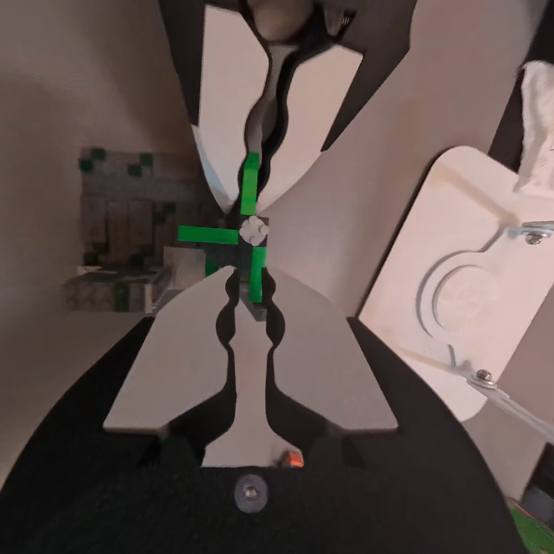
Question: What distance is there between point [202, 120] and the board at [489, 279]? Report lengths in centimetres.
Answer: about 27.3 cm

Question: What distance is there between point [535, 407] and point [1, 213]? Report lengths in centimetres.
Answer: about 52.2 cm

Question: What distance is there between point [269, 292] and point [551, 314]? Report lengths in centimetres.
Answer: about 33.9 cm

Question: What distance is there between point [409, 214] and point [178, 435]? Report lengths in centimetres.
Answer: about 25.2 cm

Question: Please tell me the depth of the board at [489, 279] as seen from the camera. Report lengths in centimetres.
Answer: about 27.6 cm

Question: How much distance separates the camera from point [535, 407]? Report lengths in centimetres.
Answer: about 33.2 cm

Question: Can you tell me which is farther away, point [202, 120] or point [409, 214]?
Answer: point [409, 214]

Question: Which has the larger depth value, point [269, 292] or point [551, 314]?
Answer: point [551, 314]

